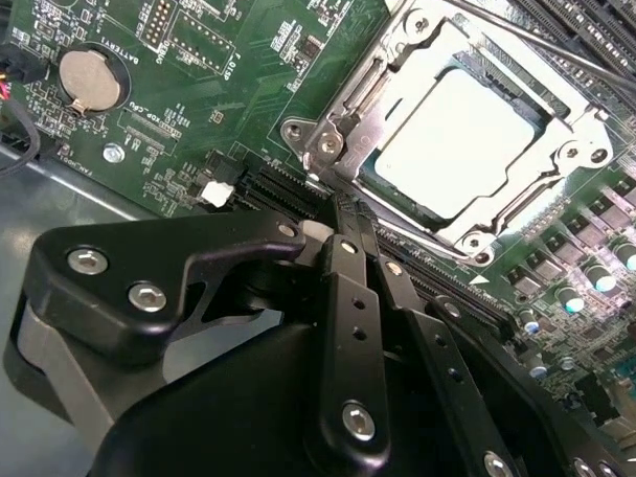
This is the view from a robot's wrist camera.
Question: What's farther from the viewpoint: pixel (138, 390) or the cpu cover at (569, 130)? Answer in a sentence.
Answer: Checking pixel (138, 390) against the cpu cover at (569, 130), the farther from the camera turns out to be the cpu cover at (569, 130).

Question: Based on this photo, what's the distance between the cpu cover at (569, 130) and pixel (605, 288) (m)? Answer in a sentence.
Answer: Between the cpu cover at (569, 130) and pixel (605, 288), the distance is 0.073m.

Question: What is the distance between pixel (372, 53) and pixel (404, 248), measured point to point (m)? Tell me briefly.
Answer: The estimated distance from pixel (404, 248) to pixel (372, 53) is 0.078m.

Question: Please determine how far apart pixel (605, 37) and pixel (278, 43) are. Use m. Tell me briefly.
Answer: The distance separating pixel (605, 37) and pixel (278, 43) is roughly 0.100m.

